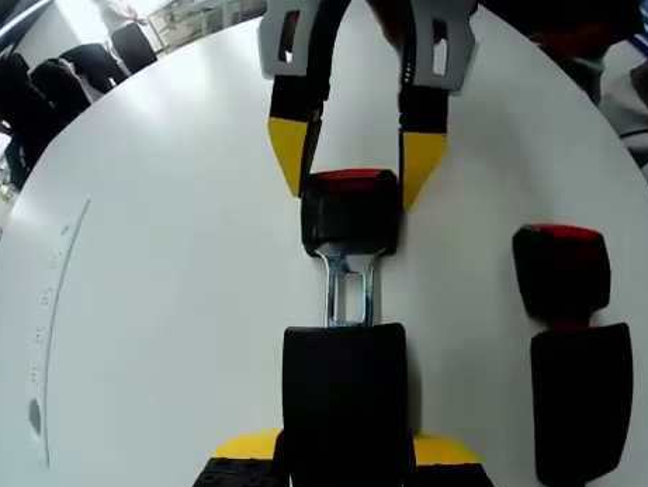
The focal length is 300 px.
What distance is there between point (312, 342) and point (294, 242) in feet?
0.240

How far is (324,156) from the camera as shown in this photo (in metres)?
0.200

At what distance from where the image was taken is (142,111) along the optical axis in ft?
1.095

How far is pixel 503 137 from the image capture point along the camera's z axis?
18.2 centimetres

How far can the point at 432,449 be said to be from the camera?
0.075 m

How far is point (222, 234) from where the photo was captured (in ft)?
0.611

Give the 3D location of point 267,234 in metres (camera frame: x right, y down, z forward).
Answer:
(-0.034, -0.006, 0.178)

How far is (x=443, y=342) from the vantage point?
0.420 ft

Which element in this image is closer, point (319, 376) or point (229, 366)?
point (319, 376)

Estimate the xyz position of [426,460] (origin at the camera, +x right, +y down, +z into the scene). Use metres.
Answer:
(0.030, 0.064, 0.068)

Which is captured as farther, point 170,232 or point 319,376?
point 170,232

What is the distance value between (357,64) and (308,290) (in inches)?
9.27

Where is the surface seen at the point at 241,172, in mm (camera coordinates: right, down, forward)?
(-61, -53, 210)

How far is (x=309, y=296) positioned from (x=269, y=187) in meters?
0.083

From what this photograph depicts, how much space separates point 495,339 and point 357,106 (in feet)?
0.637

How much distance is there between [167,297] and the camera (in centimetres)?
17.4

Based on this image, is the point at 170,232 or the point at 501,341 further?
the point at 170,232

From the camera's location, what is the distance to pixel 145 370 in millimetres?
153

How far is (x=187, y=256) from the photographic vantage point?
0.185 m

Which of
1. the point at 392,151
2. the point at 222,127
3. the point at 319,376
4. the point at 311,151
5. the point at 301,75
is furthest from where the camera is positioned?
the point at 222,127

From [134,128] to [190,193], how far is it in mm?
211

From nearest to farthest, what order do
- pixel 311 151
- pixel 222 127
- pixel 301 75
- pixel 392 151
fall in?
pixel 301 75, pixel 311 151, pixel 392 151, pixel 222 127

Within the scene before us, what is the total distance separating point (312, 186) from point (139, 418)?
7.00 inches
